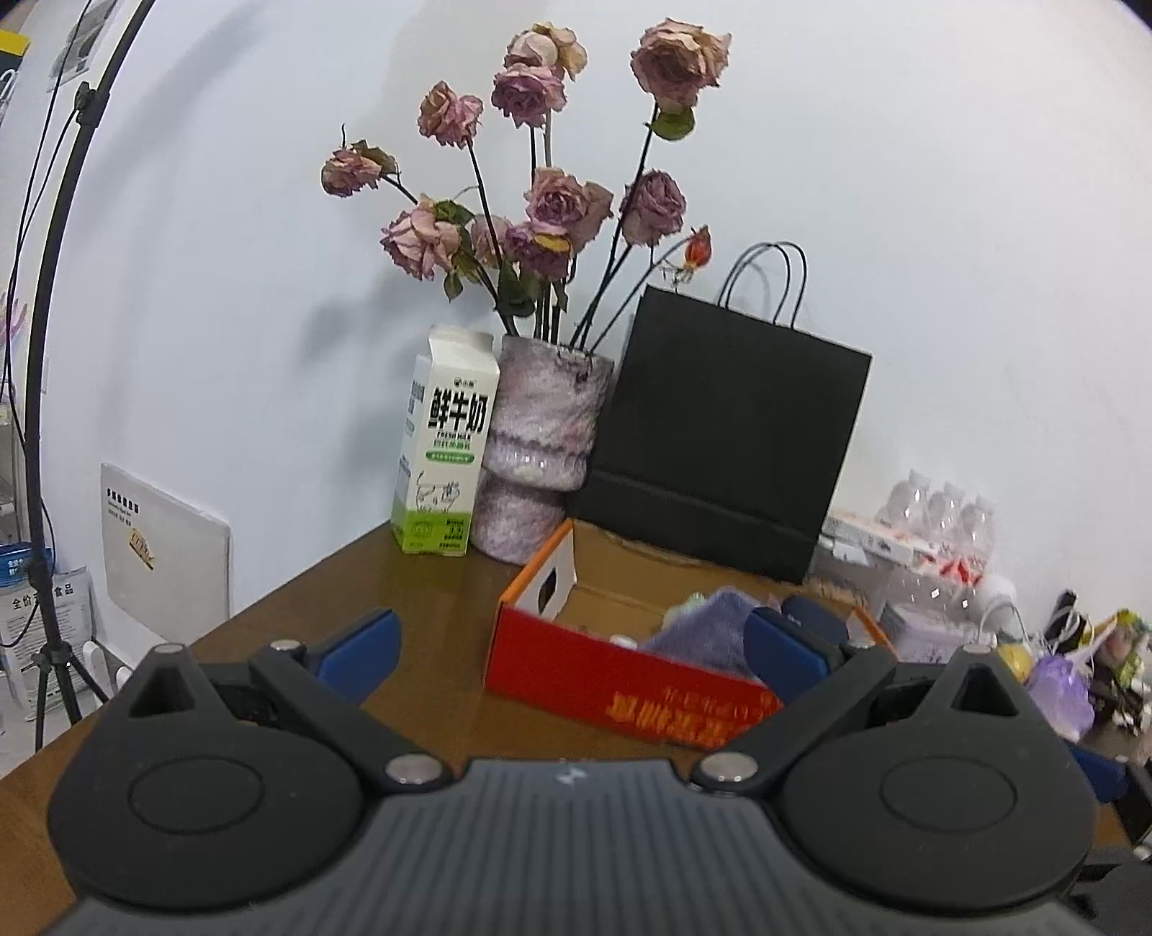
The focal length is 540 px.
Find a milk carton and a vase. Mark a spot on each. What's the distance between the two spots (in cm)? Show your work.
Milk carton: at (458, 375), depth ~ 50.9 cm
Vase: at (549, 394), depth ~ 53.4 cm
Gap across the image ~ 9.0 cm
Depth gap = 53.4 - 50.9 = 2.5 cm
Distance = sqrt(gap across the image**2 + depth gap**2) = sqrt(9.0**2 + 2.5**2) = 9.3 cm
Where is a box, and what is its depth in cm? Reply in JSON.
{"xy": [590, 586], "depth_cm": 56.1}
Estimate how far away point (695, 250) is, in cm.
40.1
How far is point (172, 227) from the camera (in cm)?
69.3
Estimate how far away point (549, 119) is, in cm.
39.1
